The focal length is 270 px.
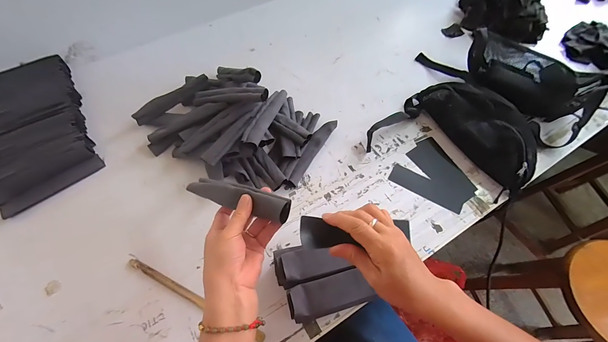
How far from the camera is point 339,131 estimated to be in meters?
0.634

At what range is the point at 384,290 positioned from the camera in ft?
0.971

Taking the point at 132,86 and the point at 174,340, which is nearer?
the point at 174,340

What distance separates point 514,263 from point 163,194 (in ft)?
4.621

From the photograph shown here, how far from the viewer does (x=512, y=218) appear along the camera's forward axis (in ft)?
4.430

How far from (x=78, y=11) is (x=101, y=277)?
0.694 metres

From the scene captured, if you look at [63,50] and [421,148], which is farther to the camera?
[63,50]

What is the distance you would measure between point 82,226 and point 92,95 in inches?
14.51

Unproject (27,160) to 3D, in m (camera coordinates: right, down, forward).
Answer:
(-0.544, -0.021, 0.537)

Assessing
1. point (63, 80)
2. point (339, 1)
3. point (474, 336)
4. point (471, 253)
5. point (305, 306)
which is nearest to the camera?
point (474, 336)

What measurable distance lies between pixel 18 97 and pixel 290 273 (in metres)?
0.753

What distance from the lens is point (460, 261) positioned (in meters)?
1.261

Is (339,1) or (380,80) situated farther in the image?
(339,1)

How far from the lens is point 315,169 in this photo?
578 mm

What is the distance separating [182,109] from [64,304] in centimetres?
44.7

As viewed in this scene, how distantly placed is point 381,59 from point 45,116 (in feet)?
2.685

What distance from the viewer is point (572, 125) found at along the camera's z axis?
0.593 meters

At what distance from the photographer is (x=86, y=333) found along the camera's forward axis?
17.11 inches

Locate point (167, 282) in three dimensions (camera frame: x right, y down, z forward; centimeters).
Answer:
(-23.6, 19.2, 47.1)

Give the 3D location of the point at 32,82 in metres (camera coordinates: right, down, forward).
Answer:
(-0.654, -0.213, 0.658)

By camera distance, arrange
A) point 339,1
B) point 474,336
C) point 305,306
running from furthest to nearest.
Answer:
point 339,1 > point 305,306 > point 474,336

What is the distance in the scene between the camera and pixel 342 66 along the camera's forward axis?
75.1cm

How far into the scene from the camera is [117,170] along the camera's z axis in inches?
22.86
